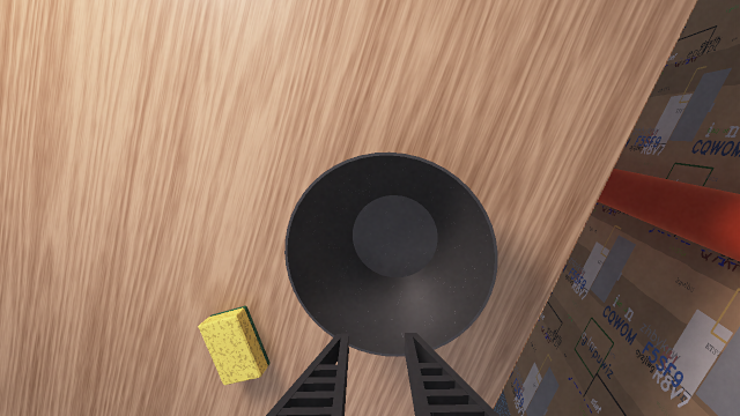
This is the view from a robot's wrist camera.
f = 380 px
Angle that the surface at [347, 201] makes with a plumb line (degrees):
36 degrees
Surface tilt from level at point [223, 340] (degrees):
0 degrees
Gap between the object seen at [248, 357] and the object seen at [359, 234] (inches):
5.0 inches
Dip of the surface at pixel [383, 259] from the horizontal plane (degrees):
0 degrees
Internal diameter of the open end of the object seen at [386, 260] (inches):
8.0 inches
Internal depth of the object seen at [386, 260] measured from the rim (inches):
3.2 inches
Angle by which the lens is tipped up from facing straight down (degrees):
15 degrees
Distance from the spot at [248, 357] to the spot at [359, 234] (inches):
8.5 inches
